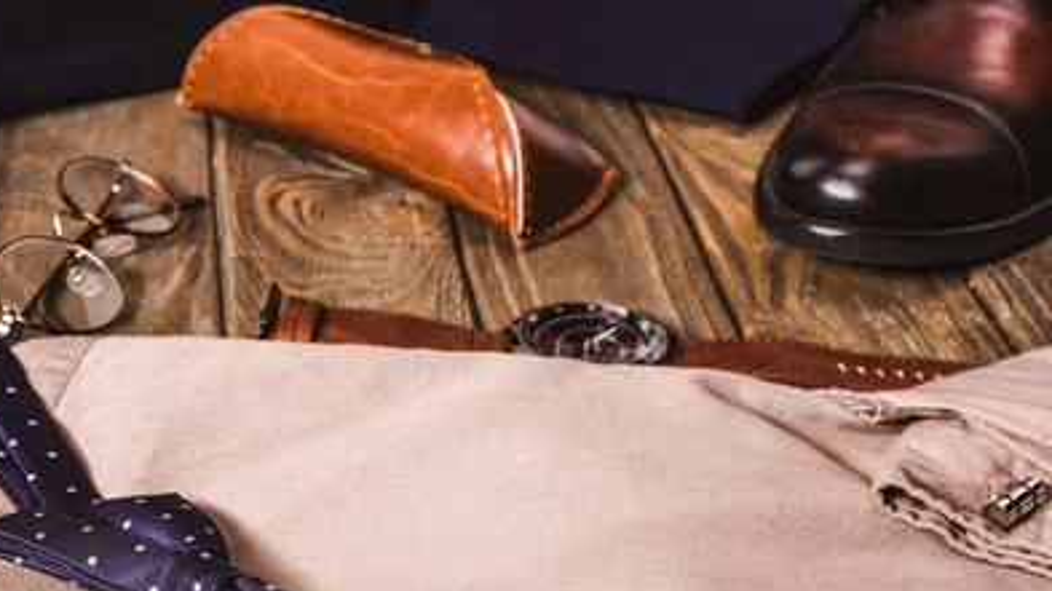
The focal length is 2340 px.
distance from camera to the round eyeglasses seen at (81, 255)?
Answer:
78.0 cm
